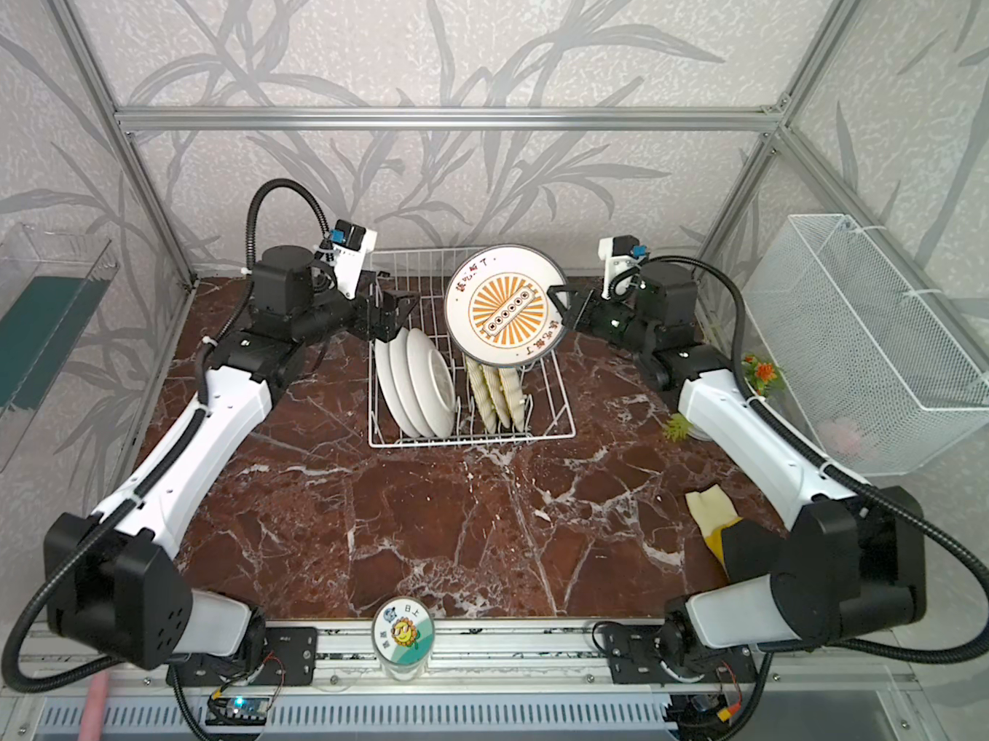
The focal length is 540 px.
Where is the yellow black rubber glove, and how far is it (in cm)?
(724, 530), 85.0 cm
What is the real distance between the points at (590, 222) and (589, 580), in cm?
71.9
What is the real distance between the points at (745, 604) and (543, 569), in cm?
32.2
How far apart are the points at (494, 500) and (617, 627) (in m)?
0.25
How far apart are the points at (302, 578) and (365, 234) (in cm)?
53.9
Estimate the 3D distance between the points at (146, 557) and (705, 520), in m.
0.84
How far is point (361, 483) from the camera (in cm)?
92.2
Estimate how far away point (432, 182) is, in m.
1.10
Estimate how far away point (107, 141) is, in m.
0.97
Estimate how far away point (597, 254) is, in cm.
76.5
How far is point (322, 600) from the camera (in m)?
0.80
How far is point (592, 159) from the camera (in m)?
1.06
